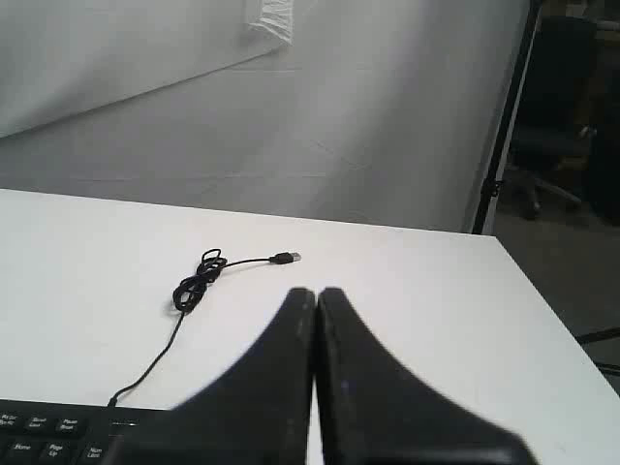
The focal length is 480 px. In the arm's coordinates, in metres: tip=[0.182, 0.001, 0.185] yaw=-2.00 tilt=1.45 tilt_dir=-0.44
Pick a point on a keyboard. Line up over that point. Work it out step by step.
Keyboard: at (42, 433)
Where the gripper would land: below the image
Error right in the image ~ -0.149 m
Error up in the image ~ 0.116 m
Image right, in the arm's axes = (cos(yaw), sin(yaw)) = (cos(-2.00), sin(-2.00)) = (-0.416, -0.909)
Image up, in the arm's axes = (-sin(yaw), cos(yaw)) = (0.909, -0.416)
Move = error right * image right + error up * image up = -0.149 * (-0.416, -0.909) + 0.116 * (0.909, -0.416) = (0.167, 0.087) m
New position = tip + move = (0.182, 0.001) + (0.167, 0.087) = (0.349, 0.088) m
Distance to move = sqrt(0.167**2 + 0.087**2) = 0.188 m
Lined up to begin with (within 0.02 m)? 0.188 >= 0.02, so no
